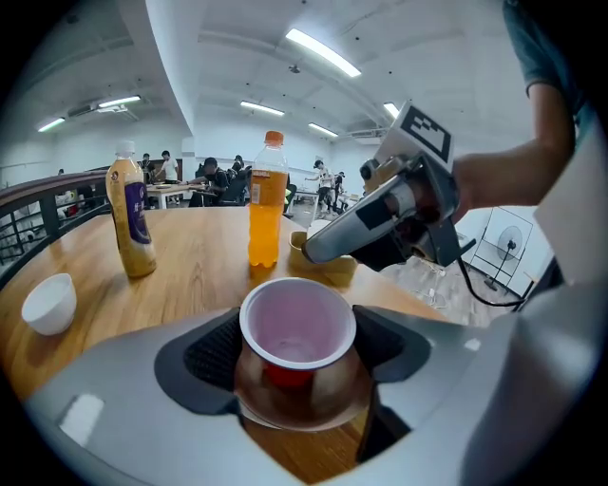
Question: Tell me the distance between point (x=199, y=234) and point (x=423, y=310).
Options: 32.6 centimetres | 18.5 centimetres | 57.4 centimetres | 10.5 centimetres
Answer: 57.4 centimetres

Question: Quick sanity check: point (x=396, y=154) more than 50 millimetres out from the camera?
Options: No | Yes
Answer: Yes

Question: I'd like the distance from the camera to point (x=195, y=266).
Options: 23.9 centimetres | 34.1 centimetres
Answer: 23.9 centimetres

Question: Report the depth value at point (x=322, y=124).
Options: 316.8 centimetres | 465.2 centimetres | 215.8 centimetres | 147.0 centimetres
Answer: 465.2 centimetres

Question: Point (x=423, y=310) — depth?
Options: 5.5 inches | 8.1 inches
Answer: 8.1 inches

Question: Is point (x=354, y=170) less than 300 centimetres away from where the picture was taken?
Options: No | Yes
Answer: No

